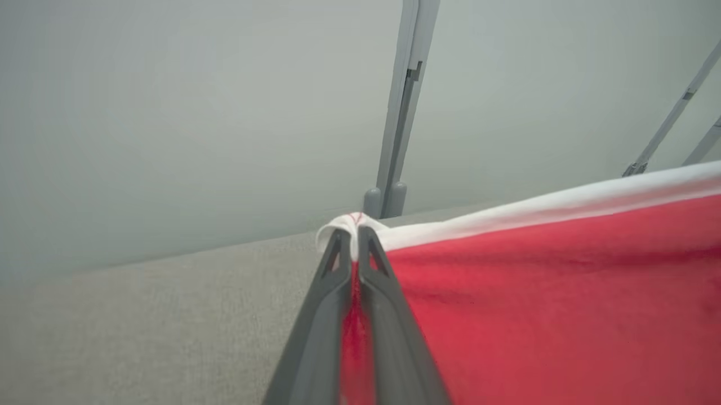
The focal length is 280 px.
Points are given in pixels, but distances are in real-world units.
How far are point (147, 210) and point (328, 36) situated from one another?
430 millimetres

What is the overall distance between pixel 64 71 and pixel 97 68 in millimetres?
39

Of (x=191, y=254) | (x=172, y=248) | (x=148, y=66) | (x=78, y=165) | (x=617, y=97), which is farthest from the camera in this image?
(x=617, y=97)

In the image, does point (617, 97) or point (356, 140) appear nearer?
point (356, 140)

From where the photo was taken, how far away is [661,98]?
0.802m

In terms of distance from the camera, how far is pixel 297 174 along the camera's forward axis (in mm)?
547

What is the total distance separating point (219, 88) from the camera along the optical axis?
0.413 meters

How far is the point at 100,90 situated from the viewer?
361mm

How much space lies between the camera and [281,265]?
0.900 ft

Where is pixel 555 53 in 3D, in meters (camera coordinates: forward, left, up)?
(0.588, -0.428, 0.355)

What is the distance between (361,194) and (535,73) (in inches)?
18.67

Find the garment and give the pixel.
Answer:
(563,292)

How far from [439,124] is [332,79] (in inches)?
10.29

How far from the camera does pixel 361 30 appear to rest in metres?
0.433

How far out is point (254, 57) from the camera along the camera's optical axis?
1.330 feet

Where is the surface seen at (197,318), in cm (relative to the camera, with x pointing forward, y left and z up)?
(21.8, 13.0, -8.3)

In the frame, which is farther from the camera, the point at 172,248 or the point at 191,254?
the point at 172,248

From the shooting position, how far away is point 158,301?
0.757ft
